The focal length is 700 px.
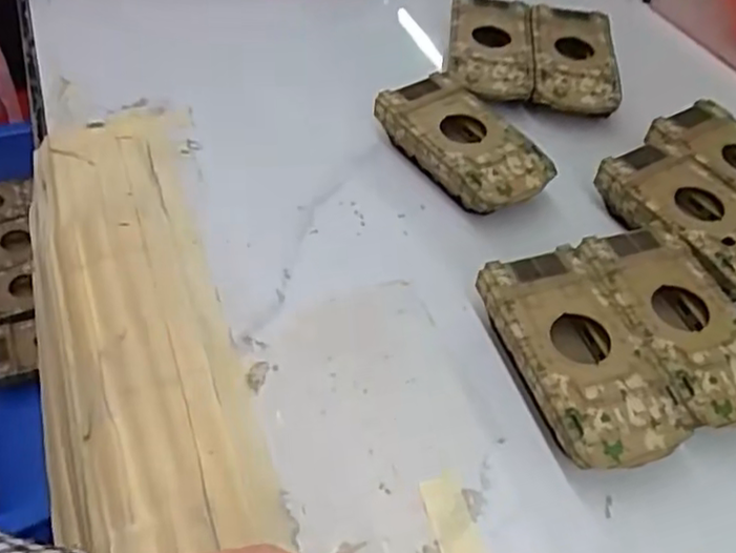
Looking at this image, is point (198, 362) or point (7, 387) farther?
point (7, 387)

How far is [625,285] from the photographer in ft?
0.98

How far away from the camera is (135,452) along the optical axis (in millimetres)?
258

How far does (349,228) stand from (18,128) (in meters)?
0.42

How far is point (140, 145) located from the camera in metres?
0.38

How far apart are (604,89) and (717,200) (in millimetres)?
96

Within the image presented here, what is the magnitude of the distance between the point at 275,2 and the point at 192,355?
406mm

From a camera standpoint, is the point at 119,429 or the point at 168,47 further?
the point at 168,47

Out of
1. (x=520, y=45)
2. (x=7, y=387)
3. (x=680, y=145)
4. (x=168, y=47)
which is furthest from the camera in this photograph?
(x=168, y=47)

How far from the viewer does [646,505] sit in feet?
0.85

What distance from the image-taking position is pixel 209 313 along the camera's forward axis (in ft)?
0.99

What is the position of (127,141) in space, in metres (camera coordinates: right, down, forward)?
(-0.130, -0.073, 0.376)

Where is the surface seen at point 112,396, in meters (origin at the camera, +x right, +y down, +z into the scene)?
(-0.099, 0.046, 0.270)

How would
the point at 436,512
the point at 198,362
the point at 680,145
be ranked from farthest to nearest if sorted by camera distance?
the point at 680,145 > the point at 198,362 > the point at 436,512

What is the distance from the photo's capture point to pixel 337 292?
319 mm

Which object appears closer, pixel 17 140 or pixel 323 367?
pixel 323 367

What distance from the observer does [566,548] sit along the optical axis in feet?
0.81

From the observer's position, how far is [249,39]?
62.2 cm

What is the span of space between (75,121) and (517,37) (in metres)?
0.26

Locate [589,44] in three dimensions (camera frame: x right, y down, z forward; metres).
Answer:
(0.135, -0.141, 0.422)

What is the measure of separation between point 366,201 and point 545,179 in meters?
0.09

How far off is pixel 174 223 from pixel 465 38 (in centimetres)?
21.1

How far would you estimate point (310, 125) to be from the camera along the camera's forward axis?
737mm
